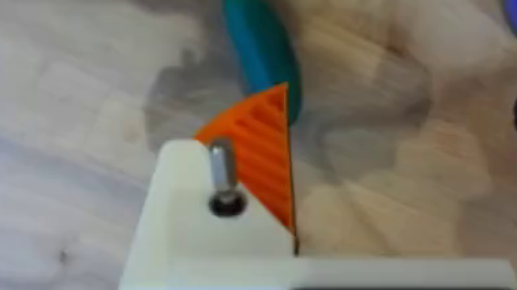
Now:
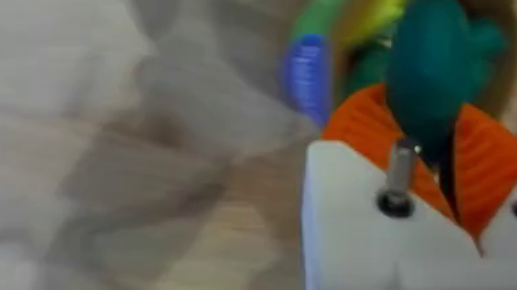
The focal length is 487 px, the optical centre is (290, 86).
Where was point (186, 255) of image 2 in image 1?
[403, 170]
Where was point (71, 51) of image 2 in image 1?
out of view
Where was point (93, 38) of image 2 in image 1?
out of view
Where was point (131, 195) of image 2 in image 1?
[360, 98]
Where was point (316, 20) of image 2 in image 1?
out of view
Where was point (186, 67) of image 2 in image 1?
out of view
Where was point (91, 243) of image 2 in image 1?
[323, 141]
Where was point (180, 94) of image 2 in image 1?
[409, 3]
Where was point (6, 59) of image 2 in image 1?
out of view
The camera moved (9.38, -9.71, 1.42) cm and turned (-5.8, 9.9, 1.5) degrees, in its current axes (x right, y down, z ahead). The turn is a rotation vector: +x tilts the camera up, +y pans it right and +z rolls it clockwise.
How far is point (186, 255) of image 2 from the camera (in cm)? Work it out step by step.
Same point in image 1: (403, 170)
Lens distortion: small
Without the rotation = (403, 170) rotated by (5.8, -9.9, -1.5) degrees = (317, 117)
Parallax in y = 117 - 255 = -138 px
Pixels from centre = 117 - 86 = 31 px
Depth = (focal length * move down - pixels from centre * move ahead) / parallax = (487 * (-9.71) - 31 * 1.42) / (-138) = (-4728.77 - 44.02) / (-138) = -4772.79 / (-138) = 34.6 cm
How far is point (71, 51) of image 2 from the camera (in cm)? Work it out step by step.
Same point in image 1: out of view, so can't triangulate
Estimated depth ≈ 28.6 cm
